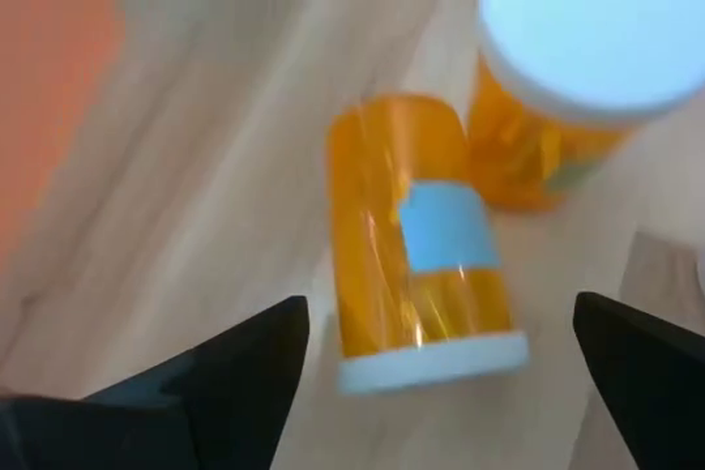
(1) If the image were rotated a full 360 degrees, which side would the wide-capped bottle at x=593, y=78 be on, right or left?
Solution: right
(2) Loading items starting from the right side of the image, is the small orange medicine bottle at x=417, y=282 loaded before or after the wide-capped bottle at x=593, y=78?
Solution: after
